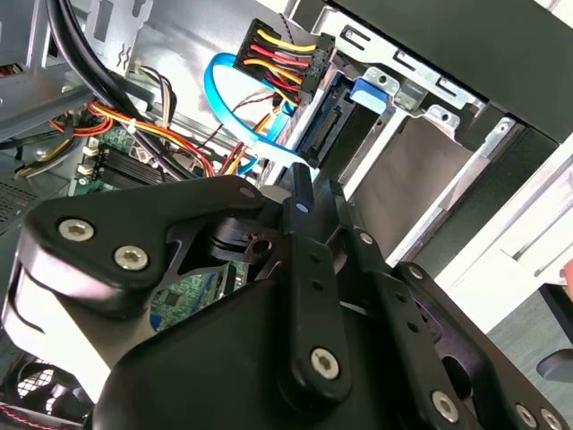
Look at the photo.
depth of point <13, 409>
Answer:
29.8cm
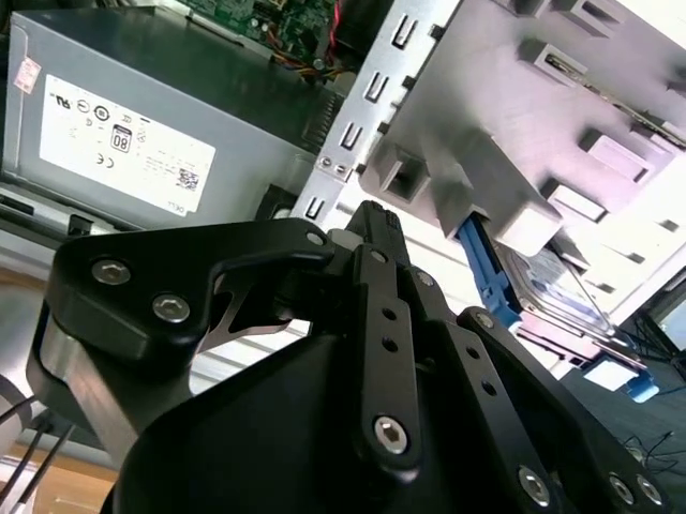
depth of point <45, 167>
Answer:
20.6cm
